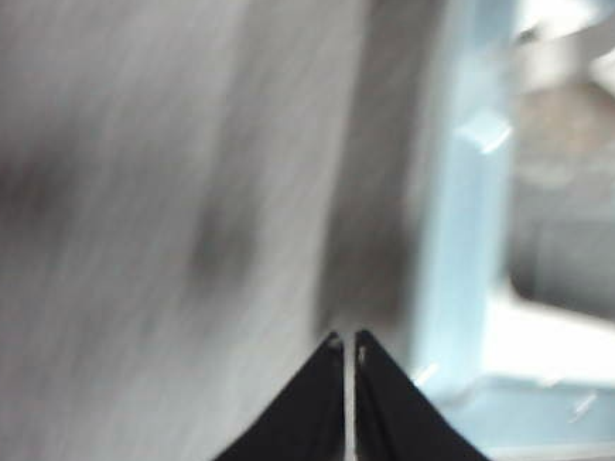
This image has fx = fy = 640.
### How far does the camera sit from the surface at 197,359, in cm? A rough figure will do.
16 centimetres

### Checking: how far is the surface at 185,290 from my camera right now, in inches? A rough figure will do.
6 inches

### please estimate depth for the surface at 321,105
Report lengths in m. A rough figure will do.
0.19 metres

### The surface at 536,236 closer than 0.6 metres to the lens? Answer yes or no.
Yes

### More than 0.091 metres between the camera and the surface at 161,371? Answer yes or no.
Yes

